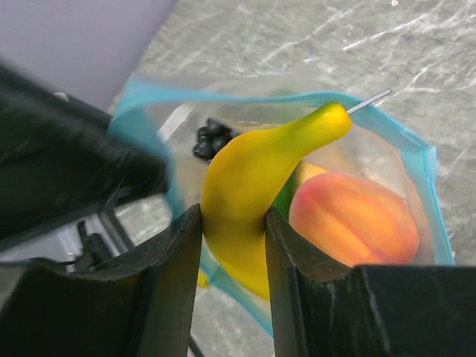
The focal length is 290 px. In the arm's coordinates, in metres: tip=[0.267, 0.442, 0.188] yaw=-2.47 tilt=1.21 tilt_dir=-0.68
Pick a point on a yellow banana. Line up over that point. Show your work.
Yellow banana: at (253, 175)
Spot straight below the gripper: (233, 213)
Gap right in the picture ≈ 0.024 m
Gap up in the picture ≈ 0.012 m
Picture right, in the arm's axes = (cos(yaw), sin(yaw)) = (cos(-2.47), sin(-2.47)) = (-0.783, -0.622)
Picture up, in the arm's axes = (-sin(yaw), cos(yaw)) = (0.622, -0.783)
Move = gap right × picture right + gap up × picture up = 0.024 × (-0.783, -0.622) + 0.012 × (0.622, -0.783) = (-0.011, -0.024) m
New position = tip + move = (0.267, 0.442) + (-0.011, -0.024) = (0.256, 0.418) m
Length of the move = √((-0.011)² + (-0.024)²) = 0.026 m
Lined up already (within 0.02 m)? 0.026 ≥ 0.02, so no
